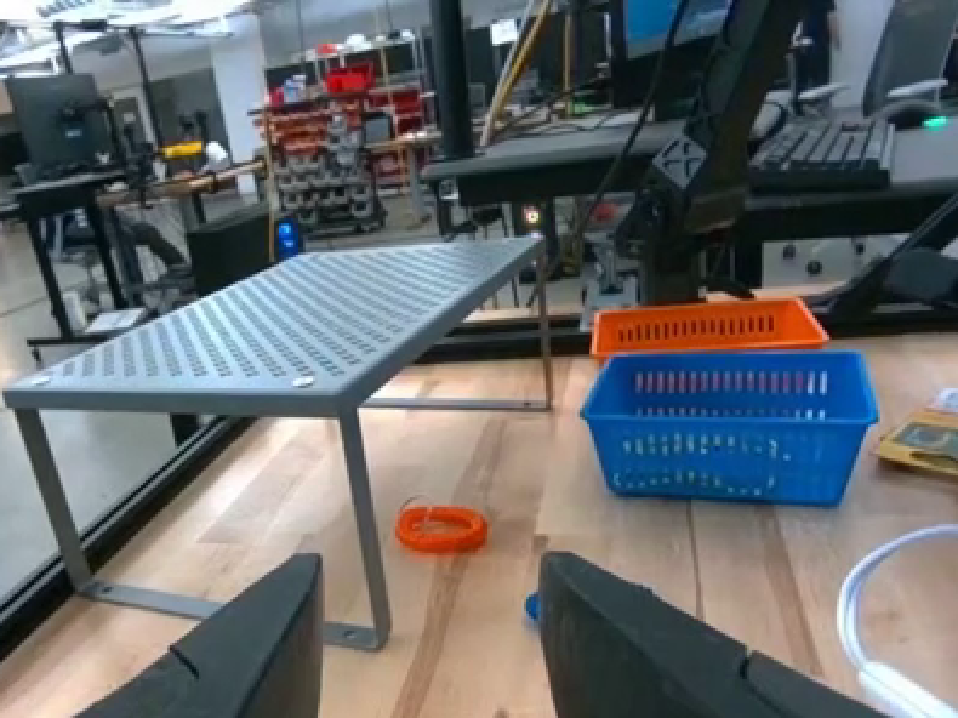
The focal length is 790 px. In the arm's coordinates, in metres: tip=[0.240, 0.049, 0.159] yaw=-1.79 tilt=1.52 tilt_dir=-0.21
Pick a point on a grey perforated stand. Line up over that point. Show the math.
Grey perforated stand: at (284, 350)
Spot straight below the gripper: below the picture
Error right in the picture ≈ -0.061 m
Error up in the picture ≈ 0.302 m
Picture right, in the arm's axes = (cos(yaw), sin(yaw)) = (cos(-1.79), sin(-1.79)) = (-0.217, -0.976)
Picture up, in the arm's axes = (-sin(yaw), cos(yaw)) = (0.976, -0.217)
Move = error right × picture right + error up × picture up = -0.061 × (-0.217, -0.976) + 0.302 × (0.976, -0.217) = (0.308, -0.006) m
Target = tip + move = (0.240, 0.049) + (0.308, -0.006) = (0.548, 0.043) m
Length of the move = √(0.308² + (-0.006)²) = 0.308 m
Lined up before the move (within 0.02 m)? 0.308 ≥ 0.02, so no
